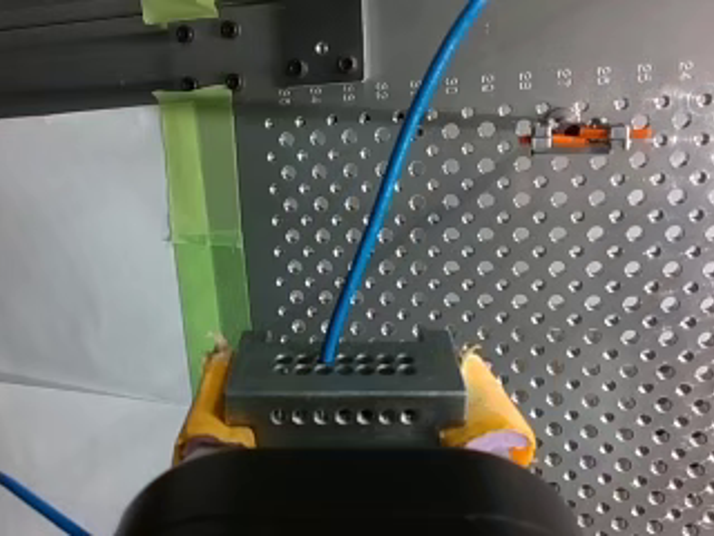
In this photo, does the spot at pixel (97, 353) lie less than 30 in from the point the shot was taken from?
Yes.

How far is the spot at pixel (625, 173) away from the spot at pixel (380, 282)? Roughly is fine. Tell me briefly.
I'd say 6 in.

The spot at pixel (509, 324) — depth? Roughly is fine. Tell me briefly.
Maybe 16 in.

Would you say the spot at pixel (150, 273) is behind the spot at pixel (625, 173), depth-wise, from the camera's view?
Yes.

